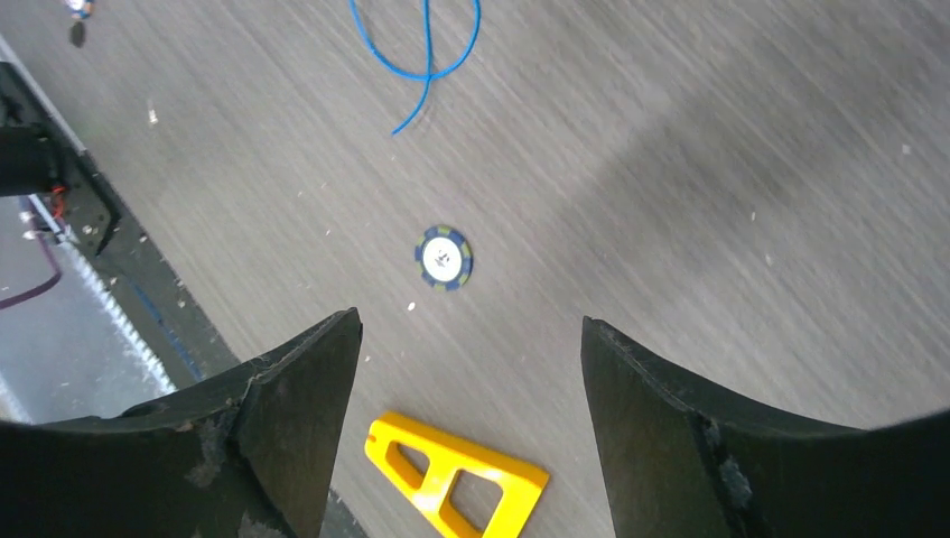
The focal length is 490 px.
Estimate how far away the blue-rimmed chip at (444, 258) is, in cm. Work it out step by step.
Actual span ≈ 4.1 cm
Edges: (432, 227), (456, 288)
Span in pixels = √((456 - 432)² + (288 - 227)²) = 66 px
Depth = focal length · actual span / span in pixels = 490 · 4.1 / 66 = 30.4 cm
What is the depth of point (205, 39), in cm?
34.5
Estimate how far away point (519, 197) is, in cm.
27.0
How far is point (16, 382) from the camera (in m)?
0.658
